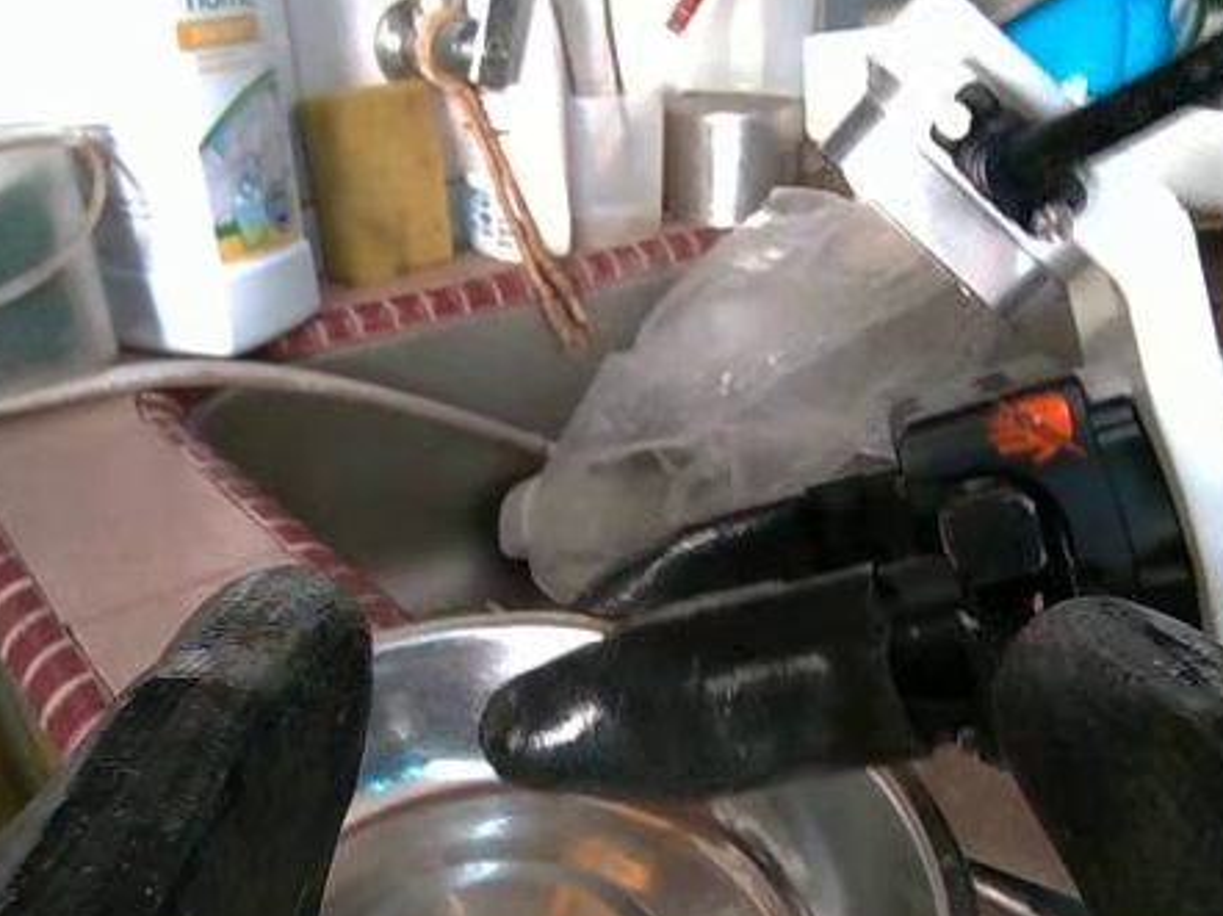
What's the minimum gripper opening that fits around the yellow sponge @ (369, 136) in m?
0.068
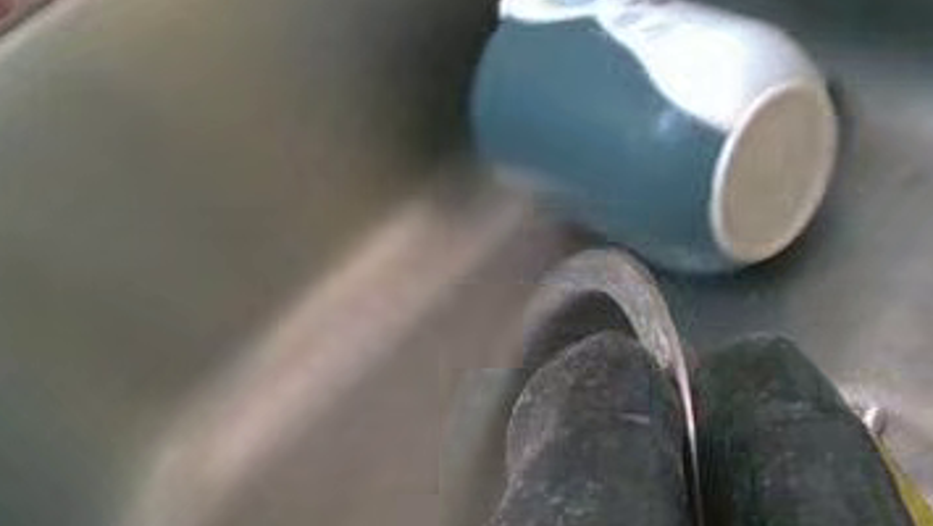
What's the minimum gripper opening that fits around the mug in m?
0.074
